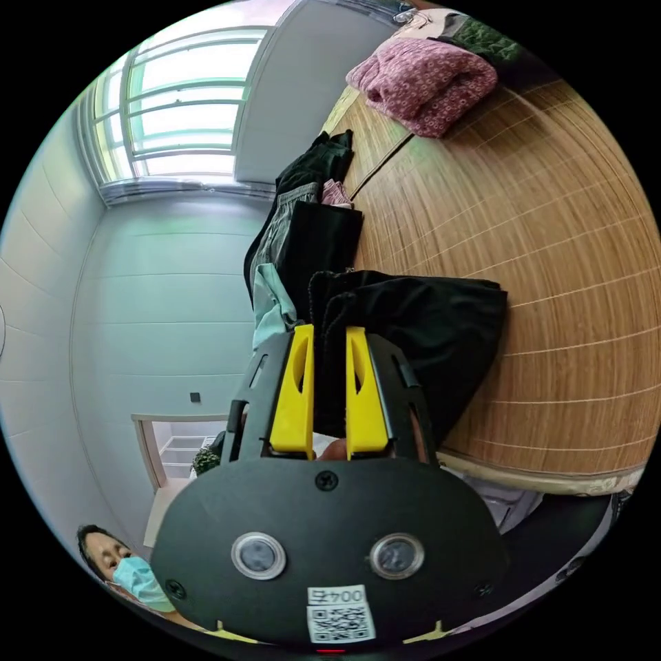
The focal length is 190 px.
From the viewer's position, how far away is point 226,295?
2.087 meters

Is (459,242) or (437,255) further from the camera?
(437,255)

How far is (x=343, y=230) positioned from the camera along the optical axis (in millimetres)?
596

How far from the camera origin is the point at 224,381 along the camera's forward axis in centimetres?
195.6

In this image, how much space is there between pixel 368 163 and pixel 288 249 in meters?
0.452

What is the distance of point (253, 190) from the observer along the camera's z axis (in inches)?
81.67

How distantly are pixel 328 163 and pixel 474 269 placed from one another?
0.824m

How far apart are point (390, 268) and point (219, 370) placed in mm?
2138

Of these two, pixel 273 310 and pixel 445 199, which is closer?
pixel 445 199

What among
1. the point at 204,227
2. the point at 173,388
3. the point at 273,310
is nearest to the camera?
the point at 273,310

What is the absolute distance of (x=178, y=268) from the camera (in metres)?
1.816

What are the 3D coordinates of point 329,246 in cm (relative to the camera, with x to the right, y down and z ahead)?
(-1.0, -31.1, 63.5)

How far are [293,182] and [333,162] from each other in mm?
204

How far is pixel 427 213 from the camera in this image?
359 mm

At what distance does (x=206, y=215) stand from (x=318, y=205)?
246.5 centimetres

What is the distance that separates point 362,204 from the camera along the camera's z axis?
22.71 inches

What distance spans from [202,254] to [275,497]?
8.982ft

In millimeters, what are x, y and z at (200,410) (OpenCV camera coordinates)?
(-1510, 861, 1777)

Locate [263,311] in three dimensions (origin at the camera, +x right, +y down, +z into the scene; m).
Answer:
(-0.332, -0.113, 0.881)

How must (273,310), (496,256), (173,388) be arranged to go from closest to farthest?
(496,256), (273,310), (173,388)

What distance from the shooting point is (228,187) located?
191.4 cm

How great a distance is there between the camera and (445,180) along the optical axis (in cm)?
29.6

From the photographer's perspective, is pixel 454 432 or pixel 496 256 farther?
pixel 454 432
